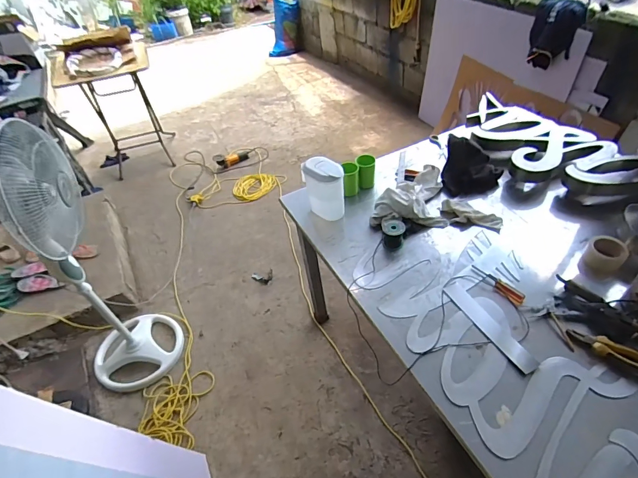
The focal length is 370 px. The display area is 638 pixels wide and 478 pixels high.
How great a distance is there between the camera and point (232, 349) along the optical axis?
184.6 centimetres

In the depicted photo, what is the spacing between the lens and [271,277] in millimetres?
2178

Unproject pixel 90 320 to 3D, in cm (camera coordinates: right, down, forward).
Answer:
(-120.0, 43.6, 204.4)

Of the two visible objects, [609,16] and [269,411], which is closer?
[269,411]

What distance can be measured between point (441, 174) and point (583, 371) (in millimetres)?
808

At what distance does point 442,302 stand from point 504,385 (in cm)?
26.5

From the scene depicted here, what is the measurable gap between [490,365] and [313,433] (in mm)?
947

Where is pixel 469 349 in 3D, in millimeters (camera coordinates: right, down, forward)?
(380, 279, 899)

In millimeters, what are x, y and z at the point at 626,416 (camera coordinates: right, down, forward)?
(675, 390, 746)

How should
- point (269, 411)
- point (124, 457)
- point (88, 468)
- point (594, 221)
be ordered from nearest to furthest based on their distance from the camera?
point (88, 468)
point (124, 457)
point (594, 221)
point (269, 411)

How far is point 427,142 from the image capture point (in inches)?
62.30

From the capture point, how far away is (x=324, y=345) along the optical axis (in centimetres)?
182.2

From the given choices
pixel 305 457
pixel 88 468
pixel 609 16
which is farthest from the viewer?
pixel 609 16

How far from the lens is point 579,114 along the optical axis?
2.065 m

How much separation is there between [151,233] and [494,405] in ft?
7.945

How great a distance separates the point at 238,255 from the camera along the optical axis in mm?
2337

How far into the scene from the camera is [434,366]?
87.8 centimetres

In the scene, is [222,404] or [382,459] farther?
[222,404]

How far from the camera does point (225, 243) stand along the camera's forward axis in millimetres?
2449

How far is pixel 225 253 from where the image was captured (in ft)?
7.787

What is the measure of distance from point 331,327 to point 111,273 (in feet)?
4.379

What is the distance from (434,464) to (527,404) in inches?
30.63

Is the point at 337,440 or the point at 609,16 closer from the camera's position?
the point at 337,440
